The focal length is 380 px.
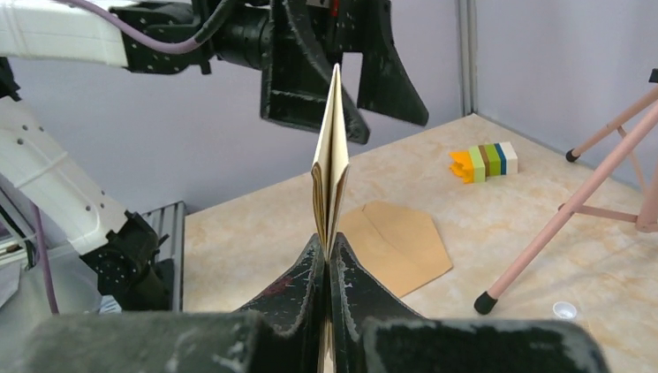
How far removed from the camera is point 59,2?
1.146 feet

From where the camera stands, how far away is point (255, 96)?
806 mm

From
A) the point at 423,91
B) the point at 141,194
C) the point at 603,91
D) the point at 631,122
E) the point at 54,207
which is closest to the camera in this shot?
the point at 54,207

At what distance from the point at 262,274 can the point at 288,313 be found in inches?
21.58

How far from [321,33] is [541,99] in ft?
1.954

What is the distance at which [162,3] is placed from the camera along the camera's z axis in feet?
1.195

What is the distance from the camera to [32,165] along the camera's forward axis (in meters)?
0.438

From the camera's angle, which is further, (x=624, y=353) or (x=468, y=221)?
(x=468, y=221)

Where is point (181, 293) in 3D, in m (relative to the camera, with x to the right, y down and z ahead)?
(-0.232, 0.169, 0.605)

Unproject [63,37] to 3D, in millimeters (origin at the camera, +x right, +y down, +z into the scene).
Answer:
(-244, -136, 354)

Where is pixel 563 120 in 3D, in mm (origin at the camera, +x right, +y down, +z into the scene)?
(440, -123, 697)

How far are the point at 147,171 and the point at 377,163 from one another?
1.590ft

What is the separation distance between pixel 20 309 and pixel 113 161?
0.301 metres

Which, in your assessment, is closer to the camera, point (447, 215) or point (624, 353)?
point (624, 353)

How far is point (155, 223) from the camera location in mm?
806

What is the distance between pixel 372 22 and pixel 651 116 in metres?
0.288

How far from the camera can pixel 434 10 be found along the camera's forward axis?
0.836 meters

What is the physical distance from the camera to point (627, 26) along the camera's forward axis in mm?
540

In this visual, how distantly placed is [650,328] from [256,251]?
1.759 ft

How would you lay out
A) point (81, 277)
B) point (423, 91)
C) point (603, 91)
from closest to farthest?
1. point (603, 91)
2. point (81, 277)
3. point (423, 91)

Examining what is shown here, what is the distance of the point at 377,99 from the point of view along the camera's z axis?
0.354 m

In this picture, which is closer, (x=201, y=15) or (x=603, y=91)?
(x=201, y=15)

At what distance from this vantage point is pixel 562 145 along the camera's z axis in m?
0.721
